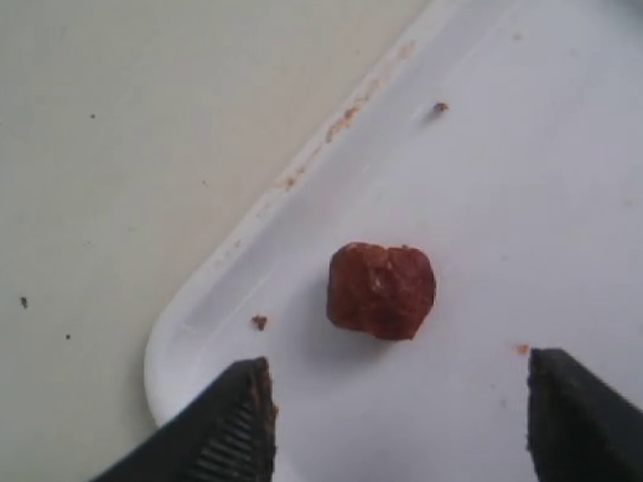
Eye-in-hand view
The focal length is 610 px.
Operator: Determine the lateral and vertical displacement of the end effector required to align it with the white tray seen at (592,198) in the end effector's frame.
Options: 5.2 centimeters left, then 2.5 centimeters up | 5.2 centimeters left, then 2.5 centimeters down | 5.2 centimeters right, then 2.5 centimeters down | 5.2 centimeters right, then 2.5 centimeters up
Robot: 5.2 centimeters right, then 2.5 centimeters up
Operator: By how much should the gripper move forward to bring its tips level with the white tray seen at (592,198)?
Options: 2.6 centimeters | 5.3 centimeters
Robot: 5.3 centimeters
